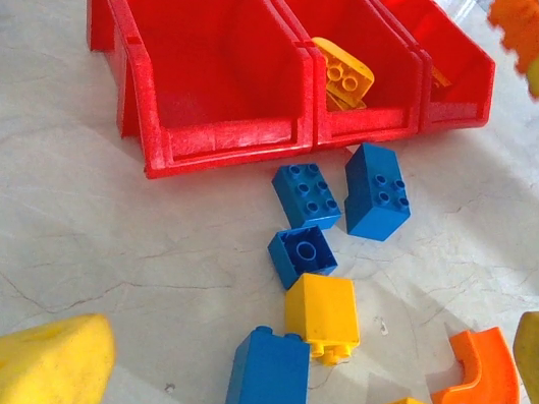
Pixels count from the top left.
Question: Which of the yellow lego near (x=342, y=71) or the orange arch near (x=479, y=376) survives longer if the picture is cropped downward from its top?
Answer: the orange arch

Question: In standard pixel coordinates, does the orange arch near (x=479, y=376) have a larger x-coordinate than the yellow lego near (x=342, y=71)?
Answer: yes

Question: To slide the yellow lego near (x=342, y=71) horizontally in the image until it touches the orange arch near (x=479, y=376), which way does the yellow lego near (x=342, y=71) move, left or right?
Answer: right

